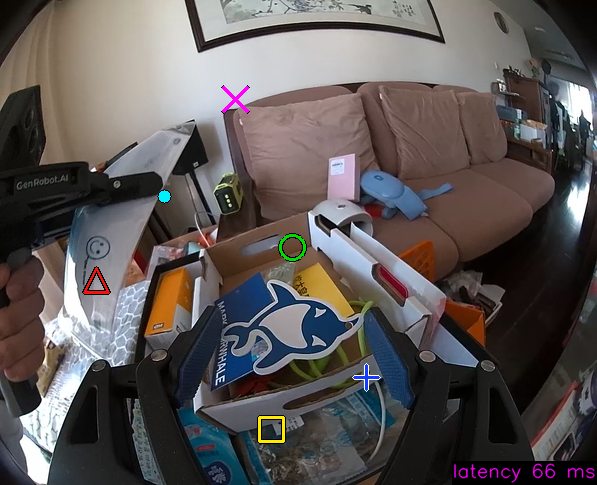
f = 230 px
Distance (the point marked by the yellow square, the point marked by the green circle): 27.3 cm
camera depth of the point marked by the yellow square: 15.0 cm
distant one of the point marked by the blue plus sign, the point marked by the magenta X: The point marked by the magenta X
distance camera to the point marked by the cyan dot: 106.2 cm
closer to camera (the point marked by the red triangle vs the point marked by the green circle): The point marked by the red triangle
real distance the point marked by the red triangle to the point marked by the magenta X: 116.4 cm
